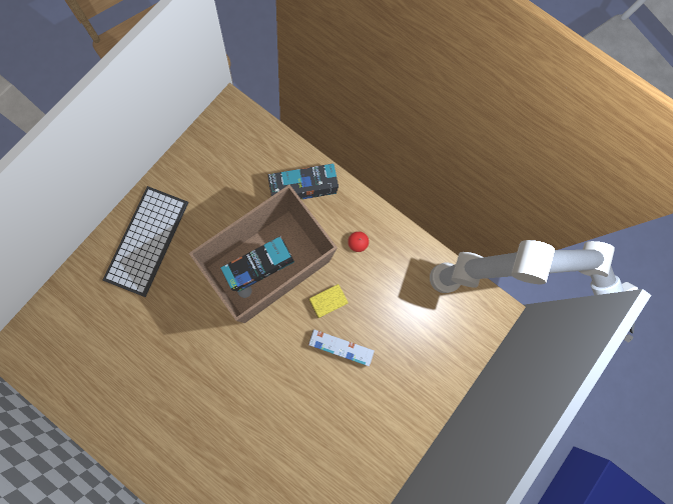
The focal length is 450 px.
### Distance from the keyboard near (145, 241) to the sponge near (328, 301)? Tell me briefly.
roughly 0.6 m

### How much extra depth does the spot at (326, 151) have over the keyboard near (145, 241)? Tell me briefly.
About 0.8 m.

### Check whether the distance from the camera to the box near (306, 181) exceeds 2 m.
No.

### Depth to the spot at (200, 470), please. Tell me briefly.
Depth: 1.2 m.

